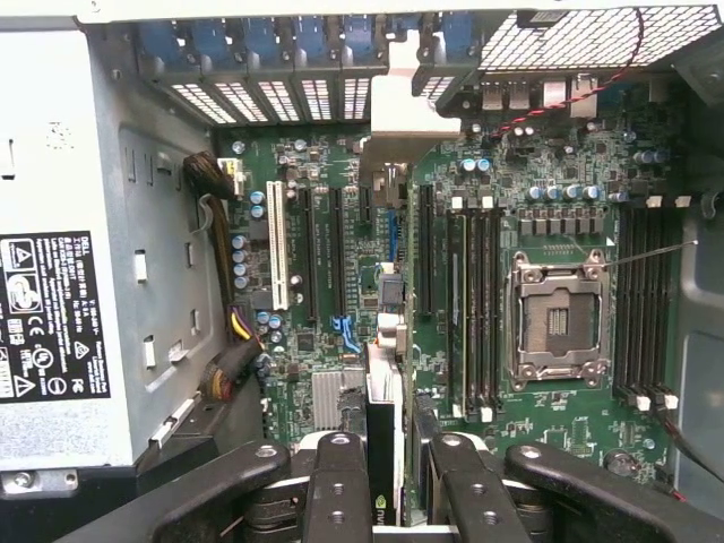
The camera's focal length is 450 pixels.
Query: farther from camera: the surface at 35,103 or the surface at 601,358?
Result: surface at 601,358
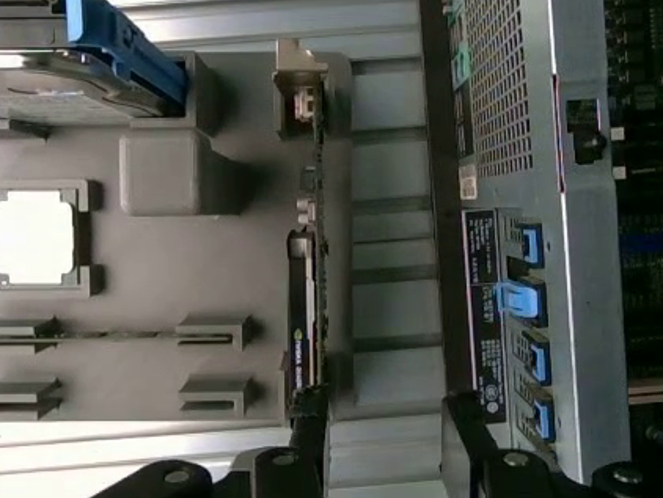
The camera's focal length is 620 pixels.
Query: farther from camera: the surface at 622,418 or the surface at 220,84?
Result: surface at 220,84
